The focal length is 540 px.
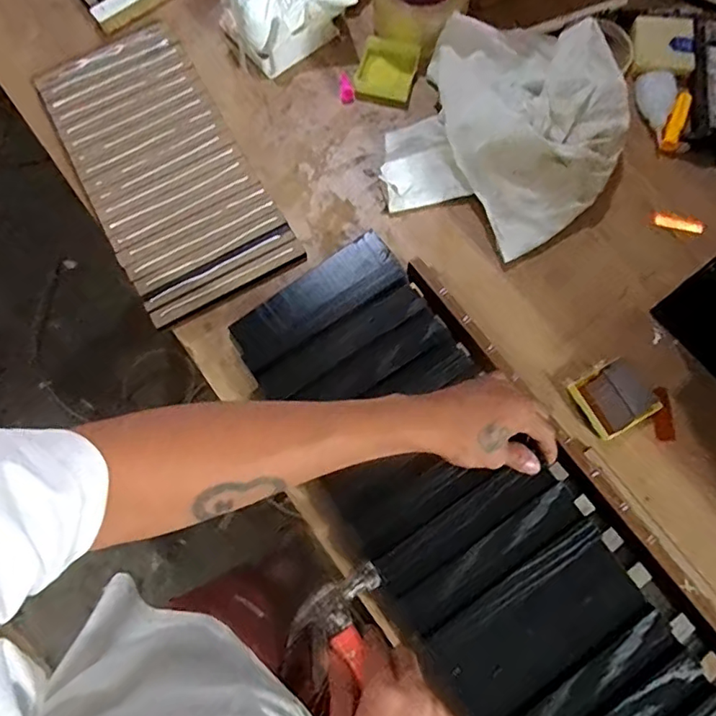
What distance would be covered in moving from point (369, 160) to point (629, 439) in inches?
16.24

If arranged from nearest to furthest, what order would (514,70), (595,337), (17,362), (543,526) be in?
(543,526) < (595,337) < (514,70) < (17,362)

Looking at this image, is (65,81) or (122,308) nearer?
(65,81)

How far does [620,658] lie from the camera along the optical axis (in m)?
0.442

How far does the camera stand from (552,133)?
1.820 ft

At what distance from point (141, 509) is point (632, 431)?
17.91 inches

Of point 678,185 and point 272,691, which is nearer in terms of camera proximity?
point 272,691

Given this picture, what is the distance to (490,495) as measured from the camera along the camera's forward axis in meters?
0.478

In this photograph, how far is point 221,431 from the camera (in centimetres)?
34.2

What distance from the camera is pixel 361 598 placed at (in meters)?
0.446

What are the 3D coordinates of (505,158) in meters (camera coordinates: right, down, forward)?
(0.154, -0.208, 0.566)

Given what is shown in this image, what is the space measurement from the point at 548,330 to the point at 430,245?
0.155m

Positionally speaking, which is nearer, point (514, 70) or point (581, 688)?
point (581, 688)

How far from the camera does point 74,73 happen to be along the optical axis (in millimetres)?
662

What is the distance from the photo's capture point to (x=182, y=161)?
62.6 centimetres

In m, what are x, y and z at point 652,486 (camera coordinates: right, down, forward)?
(0.285, 0.124, 0.525)

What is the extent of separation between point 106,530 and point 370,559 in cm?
22.9

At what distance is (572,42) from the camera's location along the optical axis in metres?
0.591

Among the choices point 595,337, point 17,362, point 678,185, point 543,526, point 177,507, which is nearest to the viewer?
point 177,507

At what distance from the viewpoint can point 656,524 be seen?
0.510m

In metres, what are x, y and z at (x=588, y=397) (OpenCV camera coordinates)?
(0.231, 0.040, 0.542)

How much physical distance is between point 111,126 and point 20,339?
3.847 feet

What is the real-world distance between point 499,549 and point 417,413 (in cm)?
16.0
